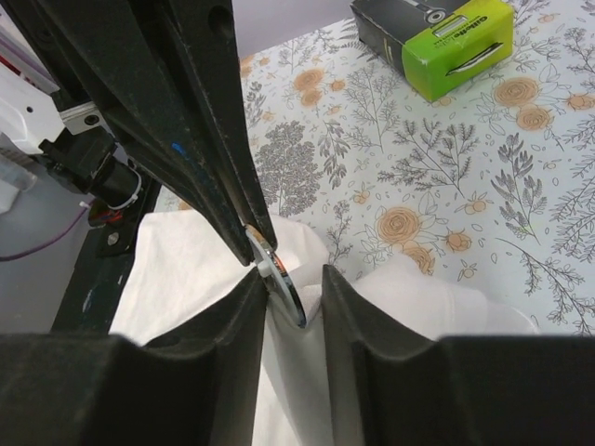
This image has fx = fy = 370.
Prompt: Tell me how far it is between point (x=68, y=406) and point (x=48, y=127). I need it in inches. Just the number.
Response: 19.0

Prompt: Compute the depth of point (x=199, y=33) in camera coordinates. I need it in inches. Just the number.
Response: 4.3

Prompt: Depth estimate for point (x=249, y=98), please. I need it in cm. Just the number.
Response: 55.1

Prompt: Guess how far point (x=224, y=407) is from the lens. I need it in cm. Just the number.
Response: 6.4

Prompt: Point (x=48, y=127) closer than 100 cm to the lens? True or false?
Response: true

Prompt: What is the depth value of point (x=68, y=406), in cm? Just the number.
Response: 3.1

